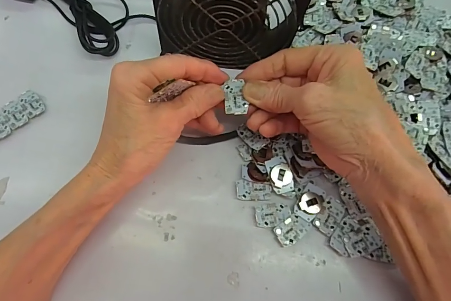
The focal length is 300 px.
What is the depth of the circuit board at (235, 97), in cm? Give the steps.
Edge pixels: (235, 79), (235, 115)
True size ≈ 2.8 cm
Size in the image = 115 − 79 = 36 px
Distance = focal length × true size / size in the image = 300 × 2.8 / 36 = 23.3 cm
